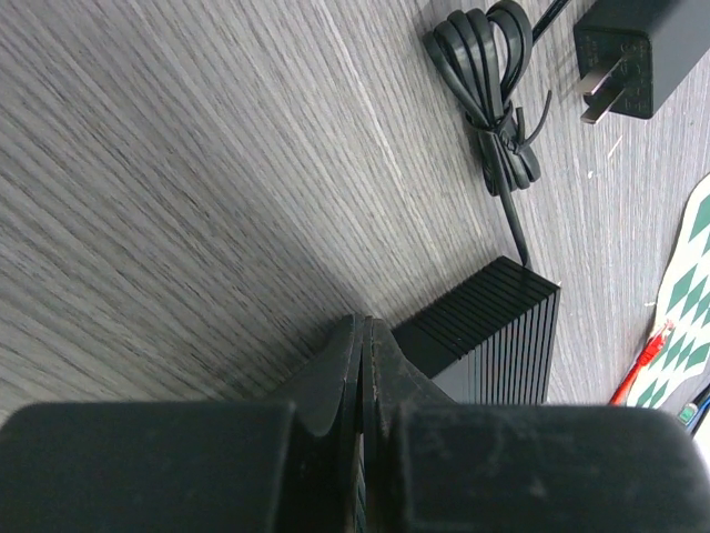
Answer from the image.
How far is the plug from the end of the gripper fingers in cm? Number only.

12.2

